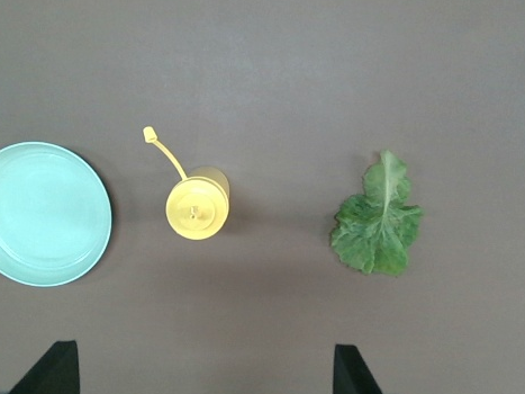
For the jaws to reach the bottle, they need to travel 2.8 centimetres left, 2.0 centimetres up and 27.4 centimetres forward.
